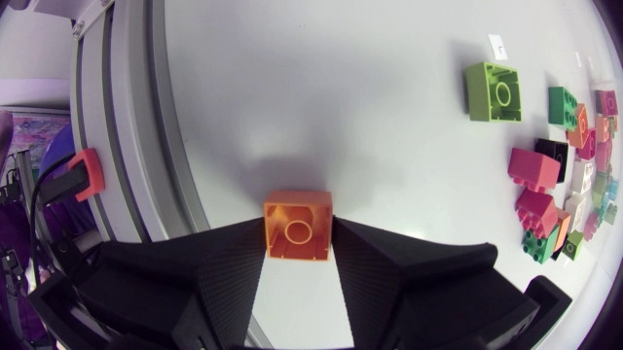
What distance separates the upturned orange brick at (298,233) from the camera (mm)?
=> roughly 95 mm
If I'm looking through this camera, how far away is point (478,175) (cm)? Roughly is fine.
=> roughly 11 cm
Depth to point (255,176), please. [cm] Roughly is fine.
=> roughly 12 cm
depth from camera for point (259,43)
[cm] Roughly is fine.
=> roughly 11 cm
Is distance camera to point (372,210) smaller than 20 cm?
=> yes
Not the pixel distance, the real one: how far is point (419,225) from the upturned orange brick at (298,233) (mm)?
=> roughly 76 mm
